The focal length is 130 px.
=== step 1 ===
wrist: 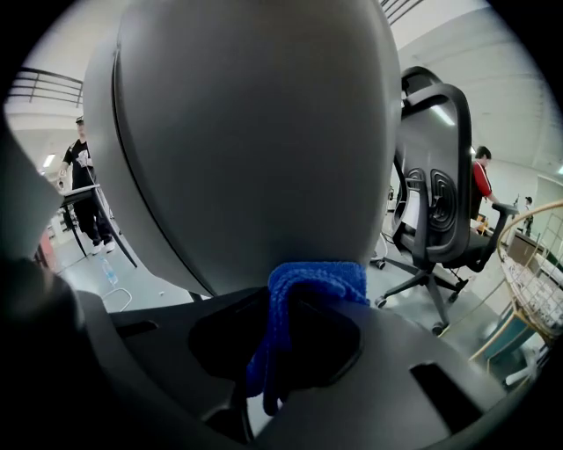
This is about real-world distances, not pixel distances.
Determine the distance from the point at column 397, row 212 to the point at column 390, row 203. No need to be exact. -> about 3.88 m
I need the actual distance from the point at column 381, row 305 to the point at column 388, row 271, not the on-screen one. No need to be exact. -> about 0.40 m
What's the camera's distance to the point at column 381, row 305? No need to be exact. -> about 0.57 m
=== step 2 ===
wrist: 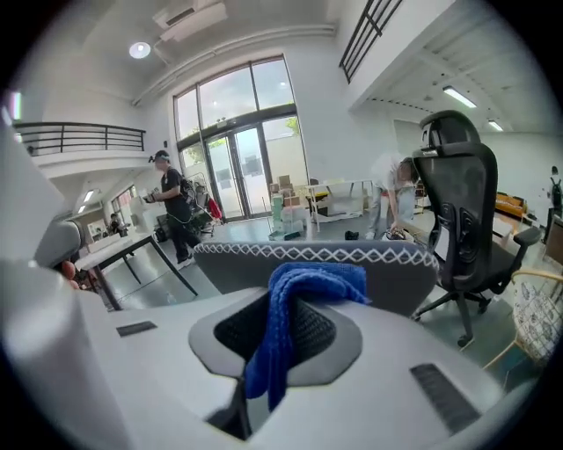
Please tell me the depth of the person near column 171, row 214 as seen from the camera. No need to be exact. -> about 1.59 m
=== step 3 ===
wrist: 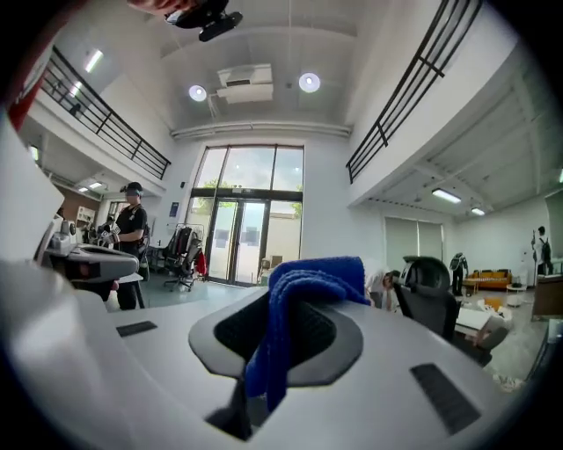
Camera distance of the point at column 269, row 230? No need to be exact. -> about 3.53 m
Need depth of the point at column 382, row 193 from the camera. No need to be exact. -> about 2.87 m
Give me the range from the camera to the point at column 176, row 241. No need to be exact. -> about 2.94 m
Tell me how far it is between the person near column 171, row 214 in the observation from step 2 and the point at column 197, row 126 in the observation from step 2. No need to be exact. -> about 2.97 m
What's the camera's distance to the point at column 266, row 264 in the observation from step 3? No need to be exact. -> about 2.87 m
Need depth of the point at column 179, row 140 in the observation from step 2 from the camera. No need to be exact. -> about 2.98 m
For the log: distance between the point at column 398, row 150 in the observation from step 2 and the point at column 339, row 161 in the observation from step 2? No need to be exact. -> about 1.65 m
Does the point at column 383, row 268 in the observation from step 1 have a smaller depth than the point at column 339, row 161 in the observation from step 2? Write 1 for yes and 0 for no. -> 1
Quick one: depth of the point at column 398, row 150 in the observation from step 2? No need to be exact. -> about 2.44 m
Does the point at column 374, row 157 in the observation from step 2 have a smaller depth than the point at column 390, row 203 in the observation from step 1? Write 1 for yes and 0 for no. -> 1
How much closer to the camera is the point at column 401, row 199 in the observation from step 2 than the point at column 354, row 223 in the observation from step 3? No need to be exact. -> 0.85 m
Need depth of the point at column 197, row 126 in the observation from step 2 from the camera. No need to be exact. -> about 2.84 m
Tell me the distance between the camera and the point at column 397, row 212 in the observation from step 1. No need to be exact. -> about 0.65 m
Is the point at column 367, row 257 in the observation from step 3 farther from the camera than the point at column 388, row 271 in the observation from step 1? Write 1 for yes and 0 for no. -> 1
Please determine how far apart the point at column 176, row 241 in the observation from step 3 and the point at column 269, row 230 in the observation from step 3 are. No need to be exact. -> about 2.52 m
